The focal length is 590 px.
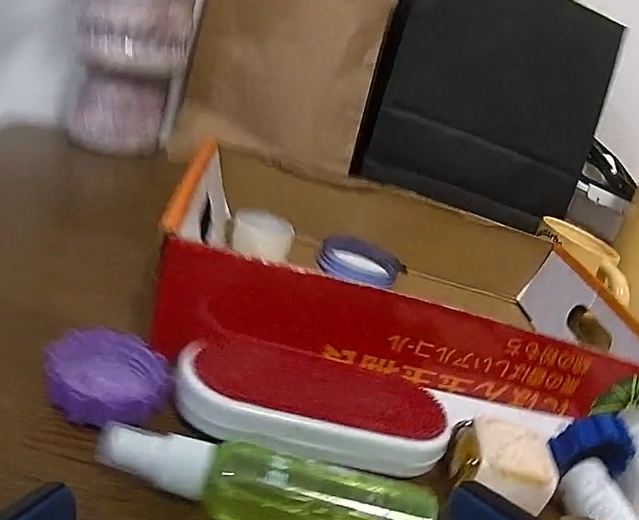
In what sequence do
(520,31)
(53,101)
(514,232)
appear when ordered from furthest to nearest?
(53,101)
(520,31)
(514,232)

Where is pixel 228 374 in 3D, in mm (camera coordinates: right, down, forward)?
(-40, 50, 252)

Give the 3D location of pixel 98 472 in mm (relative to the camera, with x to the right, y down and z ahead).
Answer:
(-88, 83, 211)

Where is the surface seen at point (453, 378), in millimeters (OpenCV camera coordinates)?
(72, 61, 304)

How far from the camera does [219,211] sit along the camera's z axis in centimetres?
44.5

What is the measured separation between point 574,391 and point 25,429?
0.29 m

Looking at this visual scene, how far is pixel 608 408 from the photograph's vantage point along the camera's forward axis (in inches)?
12.58

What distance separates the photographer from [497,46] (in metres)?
0.59

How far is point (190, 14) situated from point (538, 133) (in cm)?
40.5

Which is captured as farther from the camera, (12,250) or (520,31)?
(520,31)

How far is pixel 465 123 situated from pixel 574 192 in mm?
158

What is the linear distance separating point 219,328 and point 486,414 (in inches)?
5.80

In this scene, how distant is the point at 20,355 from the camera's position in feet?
0.85

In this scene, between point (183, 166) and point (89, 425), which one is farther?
point (183, 166)

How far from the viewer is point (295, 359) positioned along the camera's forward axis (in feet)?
0.91

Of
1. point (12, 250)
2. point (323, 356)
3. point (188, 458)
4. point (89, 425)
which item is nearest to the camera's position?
point (188, 458)

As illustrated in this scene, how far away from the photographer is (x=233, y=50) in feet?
2.09

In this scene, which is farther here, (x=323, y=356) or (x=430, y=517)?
(x=323, y=356)

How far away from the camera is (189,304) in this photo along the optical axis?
27.7 cm

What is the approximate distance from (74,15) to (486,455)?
68.9 cm

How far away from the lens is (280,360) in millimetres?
275

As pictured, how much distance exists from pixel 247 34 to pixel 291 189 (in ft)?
0.81

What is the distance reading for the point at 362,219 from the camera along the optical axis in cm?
50.6
